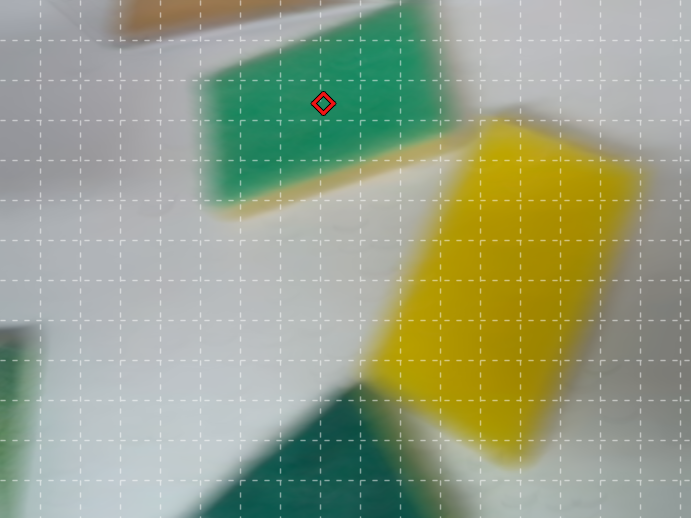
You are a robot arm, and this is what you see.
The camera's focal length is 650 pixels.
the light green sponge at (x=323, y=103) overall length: 11.6cm
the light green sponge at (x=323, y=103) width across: 7.2cm
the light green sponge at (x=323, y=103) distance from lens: 30.0cm
